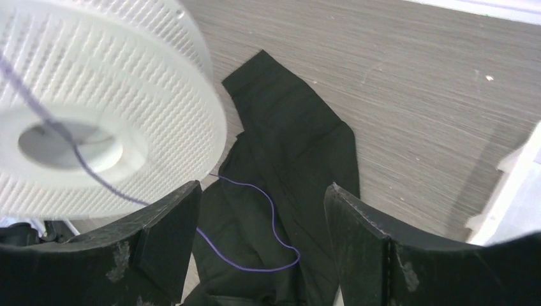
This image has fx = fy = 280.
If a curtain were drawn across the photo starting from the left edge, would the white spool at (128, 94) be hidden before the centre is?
yes

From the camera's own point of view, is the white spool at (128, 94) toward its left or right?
left

